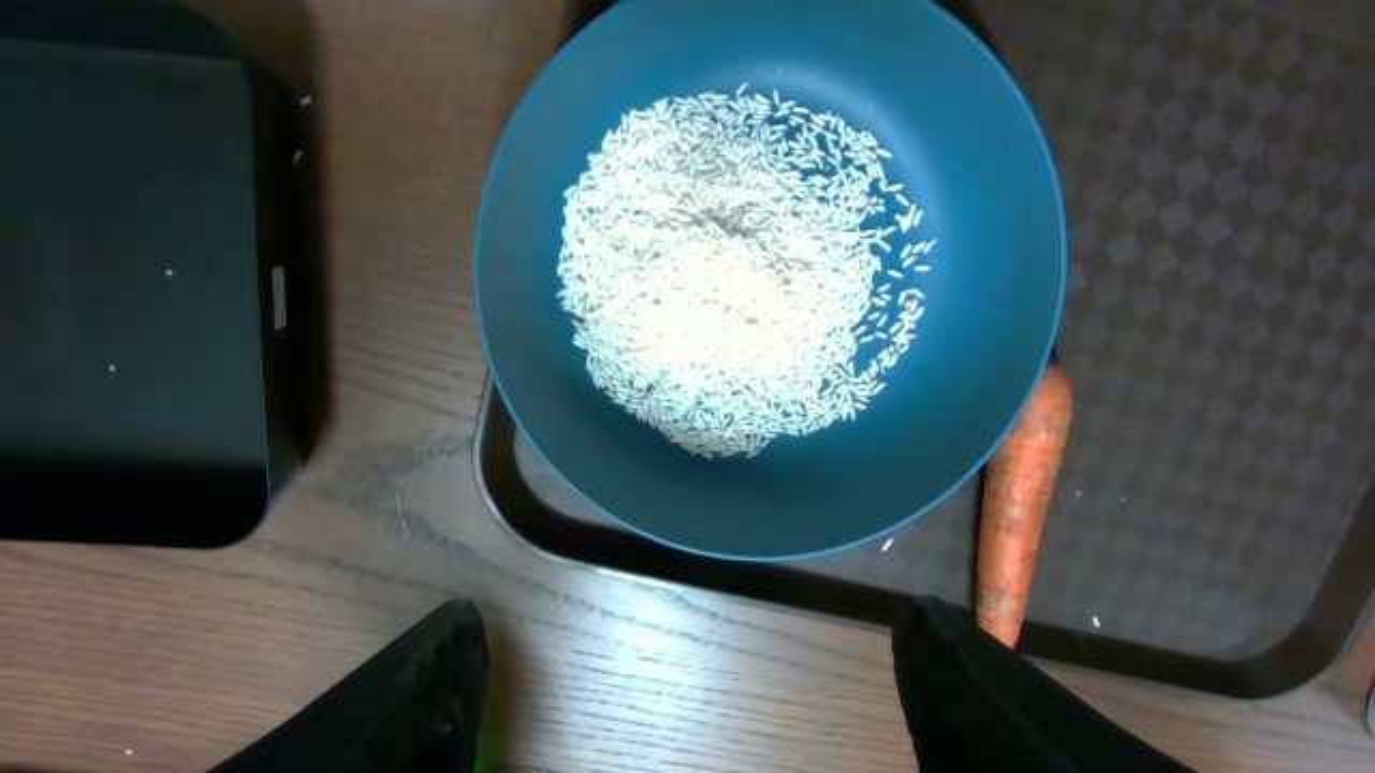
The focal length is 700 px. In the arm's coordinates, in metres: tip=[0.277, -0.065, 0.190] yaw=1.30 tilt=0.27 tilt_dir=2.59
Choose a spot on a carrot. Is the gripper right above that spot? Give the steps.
Carrot: at (1023, 469)
Spot straight below the gripper: (653, 376)
Error right in the image ~ 0.147 m
Error up in the image ~ -0.034 m
Image right, in the arm's axes = (cos(yaw), sin(yaw)) = (cos(1.30), sin(1.30)) = (0.267, 0.964)
Image up, in the arm's axes = (-sin(yaw), cos(yaw)) = (-0.964, 0.267)
Move = error right * image right + error up * image up = 0.147 * (0.267, 0.964) + (-0.034) * (-0.964, 0.267) = (0.072, 0.133) m
Target = tip + move = (0.277, -0.065) + (0.072, 0.133) = (0.349, 0.068) m
Distance to move = sqrt(0.072**2 + 0.133**2) = 0.151 m
Lined up (within 0.02 m)? 0.151 >= 0.02, so no
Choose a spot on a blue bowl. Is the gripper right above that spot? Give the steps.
Blue bowl: at (875, 61)
Spot straight below the gripper: (653, 376)
Error right in the image ~ 0.079 m
Error up in the image ~ 0.119 m
Image right, in the arm's axes = (cos(yaw), sin(yaw)) = (cos(1.30), sin(1.30)) = (0.267, 0.964)
Image up, in the arm's axes = (-sin(yaw), cos(yaw)) = (-0.964, 0.267)
Move = error right * image right + error up * image up = 0.079 * (0.267, 0.964) + 0.119 * (-0.964, 0.267) = (-0.094, 0.108) m
Target = tip + move = (0.277, -0.065) + (-0.094, 0.108) = (0.183, 0.043) m
Distance to move = sqrt((-0.094)**2 + 0.108**2) = 0.143 m
Lined up (within 0.02 m)? 0.143 >= 0.02, so no
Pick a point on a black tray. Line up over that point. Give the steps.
Black tray: at (1199, 95)
Spot straight below the gripper: (653, 376)
Error right in the image ~ 0.219 m
Error up in the image ~ 0.115 m
Image right, in the arm's axes = (cos(yaw), sin(yaw)) = (cos(1.30), sin(1.30)) = (0.267, 0.964)
Image up, in the arm's axes = (-sin(yaw), cos(yaw)) = (-0.964, 0.267)
Move = error right * image right + error up * image up = 0.219 * (0.267, 0.964) + 0.115 * (-0.964, 0.267) = (-0.052, 0.242) m
Target = tip + move = (0.277, -0.065) + (-0.052, 0.242) = (0.225, 0.177) m
Distance to move = sqrt((-0.052)**2 + 0.242**2) = 0.248 m
Lined up to begin with (within 0.02 m)? 0.248 >= 0.02, so no
